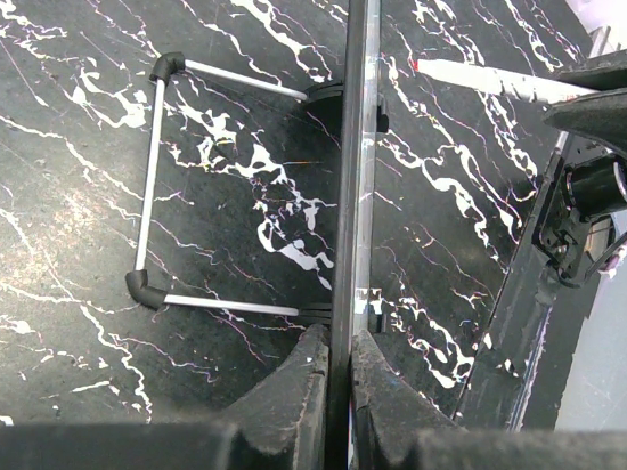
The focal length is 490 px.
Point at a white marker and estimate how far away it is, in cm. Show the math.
Pixel: (527, 88)
Edges: (414, 66), (576, 97)
Size in the image = √((576 - 414)² + (97 - 66)²) = 165 px
Actual size ≈ 7.1 cm
Depth = focal length × actual size / size in the image = 490 × 7.1 / 165 = 21.1 cm
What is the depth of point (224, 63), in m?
0.329
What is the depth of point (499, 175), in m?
0.481
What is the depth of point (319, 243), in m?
0.349
